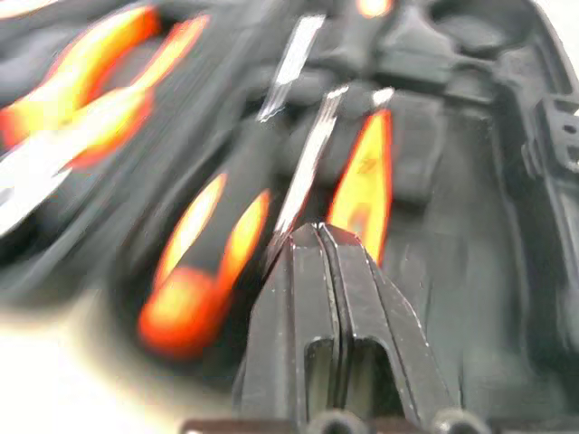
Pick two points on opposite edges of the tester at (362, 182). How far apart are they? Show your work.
True span ≈ 2.0 cm
Opposite edges: (341, 178), (392, 188)
Span in pixels = √((392 − 341)² + (188 − 178)²) = 52 px
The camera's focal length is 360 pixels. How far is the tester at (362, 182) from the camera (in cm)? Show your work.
Distance from the camera = focal length × true span ÷ span in pixels = 360 × 2.0 ÷ 52 = 13.8 cm
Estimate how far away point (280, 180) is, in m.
0.128
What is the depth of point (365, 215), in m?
0.120
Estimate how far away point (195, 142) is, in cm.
12.7
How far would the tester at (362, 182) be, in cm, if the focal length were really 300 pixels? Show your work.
Distance from the camera = focal length × true span ÷ span in pixels = 300 × 2.0 ÷ 52 = 11.5 cm
